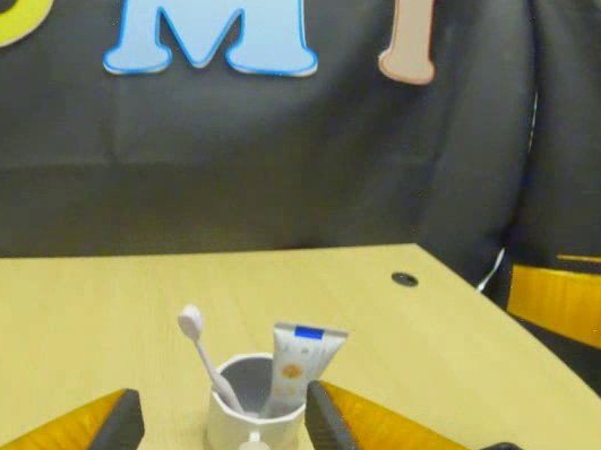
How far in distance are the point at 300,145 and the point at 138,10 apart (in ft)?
1.347

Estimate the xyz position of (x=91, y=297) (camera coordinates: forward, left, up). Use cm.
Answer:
(45.5, 30.3, -12.2)

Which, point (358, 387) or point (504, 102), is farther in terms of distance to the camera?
point (504, 102)

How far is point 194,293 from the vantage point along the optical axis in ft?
1.686

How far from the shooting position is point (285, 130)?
2.158 ft

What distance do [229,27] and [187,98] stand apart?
0.168 m

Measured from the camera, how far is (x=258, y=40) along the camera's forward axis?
1.857ft

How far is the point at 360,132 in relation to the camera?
2.187 ft

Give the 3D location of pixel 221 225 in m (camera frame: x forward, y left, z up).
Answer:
(0.679, 0.150, -0.001)

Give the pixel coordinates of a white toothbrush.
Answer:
(202, 351)

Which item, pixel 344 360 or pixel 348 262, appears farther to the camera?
pixel 348 262

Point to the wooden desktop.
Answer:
(19, 357)

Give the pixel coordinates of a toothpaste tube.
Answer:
(303, 362)

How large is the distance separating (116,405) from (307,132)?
0.637 meters

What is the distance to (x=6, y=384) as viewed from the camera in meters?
0.253

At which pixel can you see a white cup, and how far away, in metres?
[252,433], 0.224 metres

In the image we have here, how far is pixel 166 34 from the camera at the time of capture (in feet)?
1.673

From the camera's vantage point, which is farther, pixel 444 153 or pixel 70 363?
pixel 444 153

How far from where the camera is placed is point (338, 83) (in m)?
0.645

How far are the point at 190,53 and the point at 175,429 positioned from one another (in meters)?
0.617

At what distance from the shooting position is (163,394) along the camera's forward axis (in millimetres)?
311
